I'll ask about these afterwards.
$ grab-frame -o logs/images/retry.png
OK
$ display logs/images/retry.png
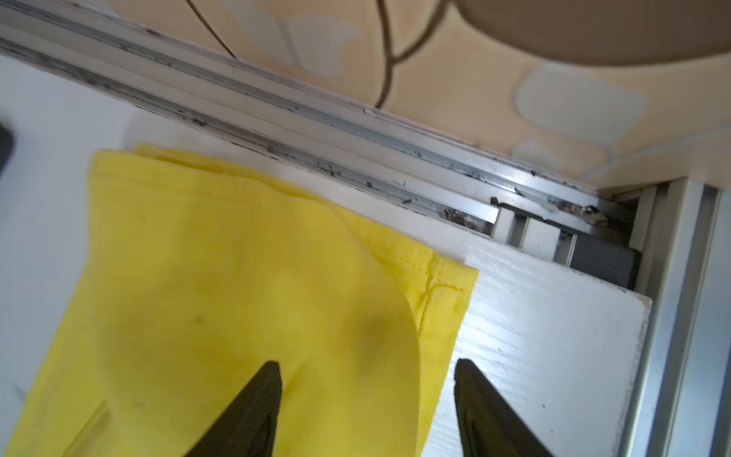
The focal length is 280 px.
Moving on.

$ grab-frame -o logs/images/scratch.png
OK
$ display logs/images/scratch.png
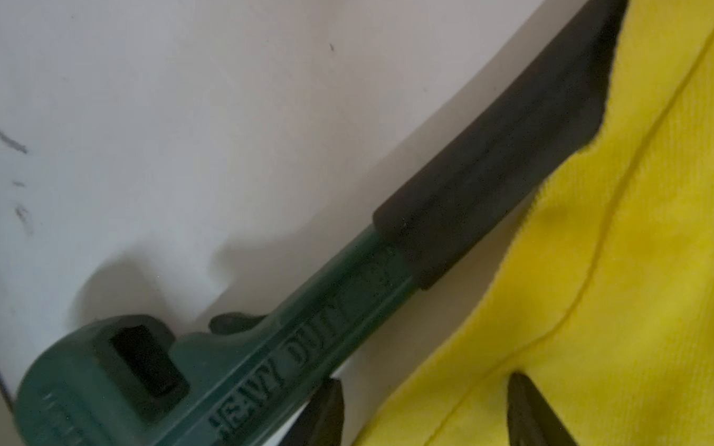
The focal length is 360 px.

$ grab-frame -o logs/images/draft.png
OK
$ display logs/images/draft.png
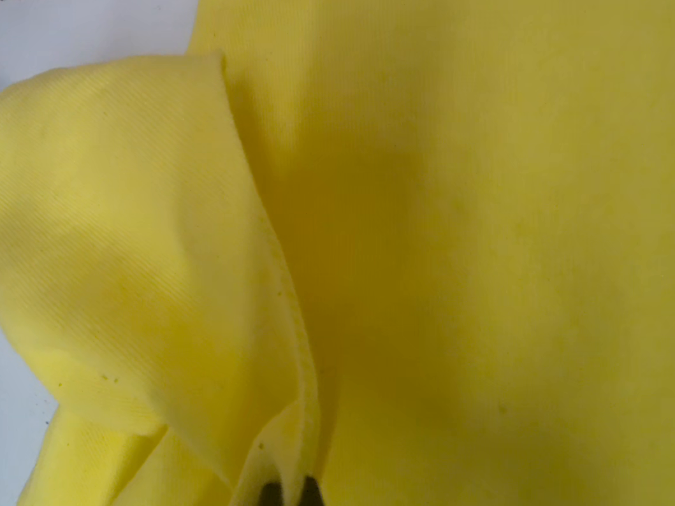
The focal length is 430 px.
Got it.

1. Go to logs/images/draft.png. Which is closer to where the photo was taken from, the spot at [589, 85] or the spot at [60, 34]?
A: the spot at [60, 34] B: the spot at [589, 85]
B
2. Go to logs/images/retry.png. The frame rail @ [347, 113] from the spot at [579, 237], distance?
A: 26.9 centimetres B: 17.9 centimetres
B
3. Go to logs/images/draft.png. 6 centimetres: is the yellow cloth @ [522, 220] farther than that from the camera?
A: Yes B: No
A
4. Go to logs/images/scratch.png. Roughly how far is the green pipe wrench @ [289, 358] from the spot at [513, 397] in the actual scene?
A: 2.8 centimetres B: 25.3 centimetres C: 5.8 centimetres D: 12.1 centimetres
C
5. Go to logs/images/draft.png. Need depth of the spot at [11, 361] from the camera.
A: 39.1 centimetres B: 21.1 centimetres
B
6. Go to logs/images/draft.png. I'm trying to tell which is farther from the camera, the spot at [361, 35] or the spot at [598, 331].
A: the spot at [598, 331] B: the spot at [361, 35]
B
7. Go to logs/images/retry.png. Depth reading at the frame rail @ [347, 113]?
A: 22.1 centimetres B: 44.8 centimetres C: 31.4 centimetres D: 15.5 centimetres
A
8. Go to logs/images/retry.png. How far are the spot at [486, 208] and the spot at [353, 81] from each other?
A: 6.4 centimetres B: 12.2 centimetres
B
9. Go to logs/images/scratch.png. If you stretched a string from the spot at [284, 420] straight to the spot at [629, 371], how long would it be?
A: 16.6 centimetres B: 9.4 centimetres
B
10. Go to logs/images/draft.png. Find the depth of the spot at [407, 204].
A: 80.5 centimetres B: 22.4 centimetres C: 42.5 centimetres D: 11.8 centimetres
D
